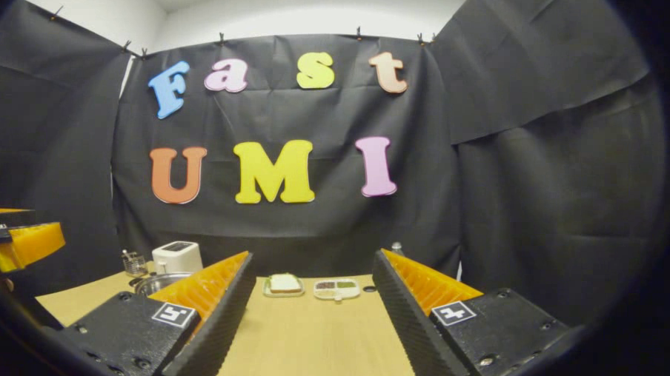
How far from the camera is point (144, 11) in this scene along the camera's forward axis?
973 mm

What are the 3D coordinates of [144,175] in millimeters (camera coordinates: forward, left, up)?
(938, 972, 44)

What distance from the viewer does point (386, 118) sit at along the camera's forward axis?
3.663 ft

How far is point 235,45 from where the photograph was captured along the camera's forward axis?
1.054 meters

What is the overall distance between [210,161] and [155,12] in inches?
80.21

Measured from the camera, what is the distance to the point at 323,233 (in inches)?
41.90

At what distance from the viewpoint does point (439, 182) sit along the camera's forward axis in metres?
1.102

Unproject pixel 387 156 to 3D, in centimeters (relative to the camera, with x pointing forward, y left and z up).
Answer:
(110.5, -25.0, 16.4)

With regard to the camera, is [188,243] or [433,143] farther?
[433,143]

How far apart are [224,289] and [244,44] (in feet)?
4.764

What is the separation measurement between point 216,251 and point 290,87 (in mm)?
988

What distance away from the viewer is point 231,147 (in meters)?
1.028

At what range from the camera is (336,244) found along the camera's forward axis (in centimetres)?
107.5

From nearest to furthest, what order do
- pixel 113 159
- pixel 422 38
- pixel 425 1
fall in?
1. pixel 113 159
2. pixel 422 38
3. pixel 425 1

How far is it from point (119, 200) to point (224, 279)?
1.345 meters

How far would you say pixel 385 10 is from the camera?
56.33 inches

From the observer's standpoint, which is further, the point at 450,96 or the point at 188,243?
the point at 450,96
